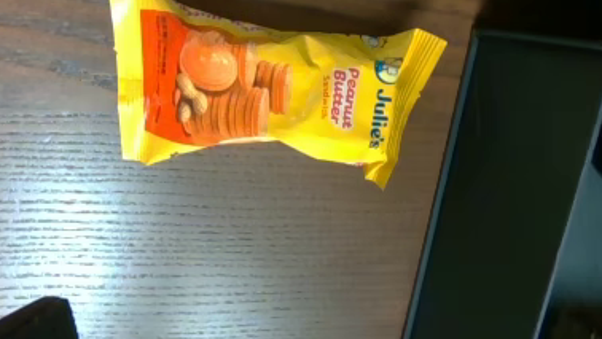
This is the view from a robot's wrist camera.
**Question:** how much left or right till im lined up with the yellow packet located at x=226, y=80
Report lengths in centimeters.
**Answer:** 2.8 left

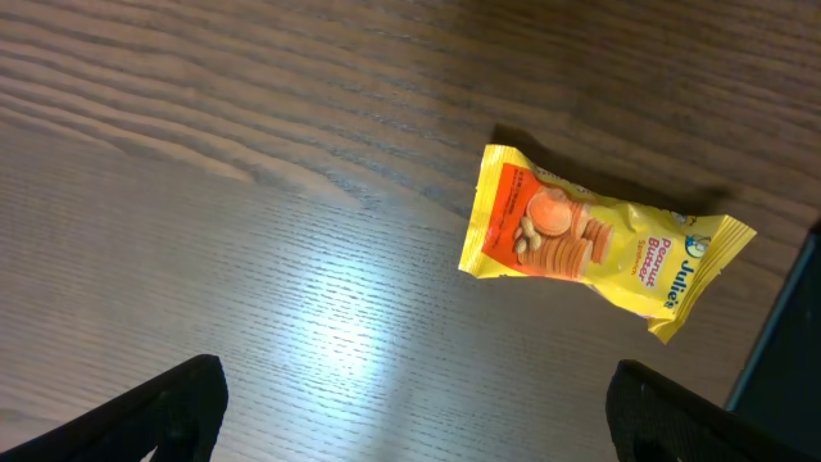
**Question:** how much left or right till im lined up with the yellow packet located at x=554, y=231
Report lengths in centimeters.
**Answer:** 6.4 right

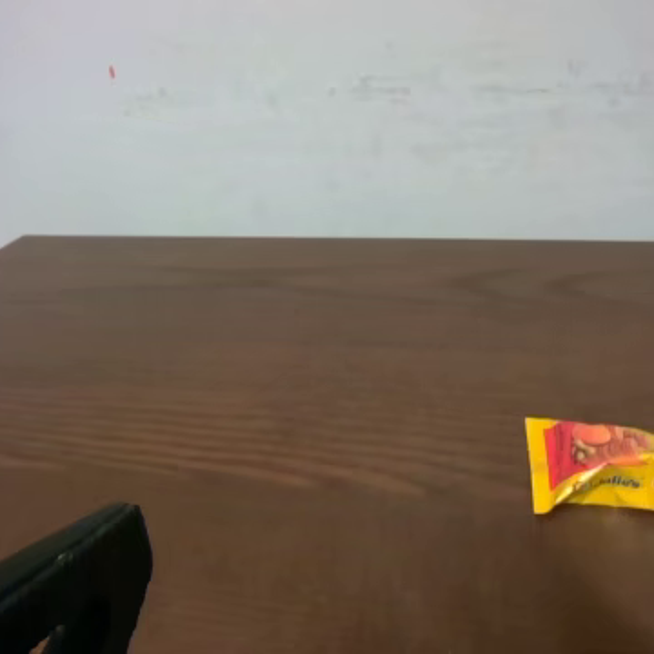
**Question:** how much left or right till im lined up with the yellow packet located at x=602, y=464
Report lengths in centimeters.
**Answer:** 9.7 right

